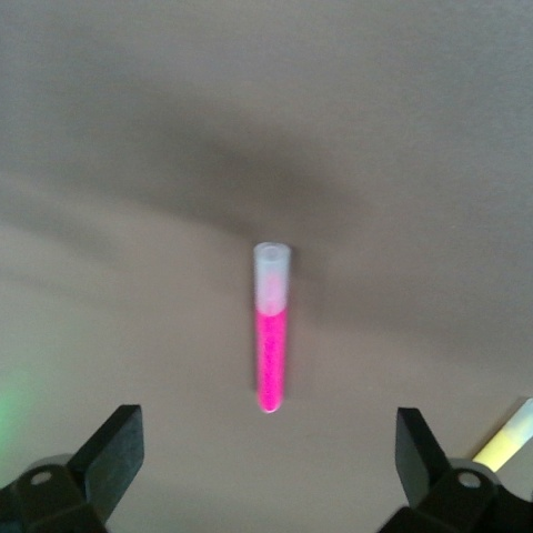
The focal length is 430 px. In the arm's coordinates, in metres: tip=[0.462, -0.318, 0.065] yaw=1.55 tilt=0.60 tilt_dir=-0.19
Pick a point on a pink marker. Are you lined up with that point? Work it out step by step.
Pink marker: at (271, 339)
Where the gripper would land, going straight down: (290, 306)
Offset right in the picture ~ -0.010 m
Offset up in the picture ~ -0.019 m
Picture right, in the arm's axes = (cos(yaw), sin(yaw)) = (cos(1.55), sin(1.55)) = (0.021, 1.000)
Picture up, in the arm's axes = (-sin(yaw), cos(yaw)) = (-1.000, 0.021)
Move = offset right * picture right + offset up * picture up = -0.010 * (0.021, 1.000) + (-0.019) * (-1.000, 0.021) = (0.019, -0.010) m
New position = tip + move = (0.462, -0.318) + (0.019, -0.010) = (0.481, -0.328) m
Length of the move = sqrt(0.019**2 + (-0.010)**2) = 0.021 m
Lined up (within 0.02 m)? 0.021 >= 0.02, so no
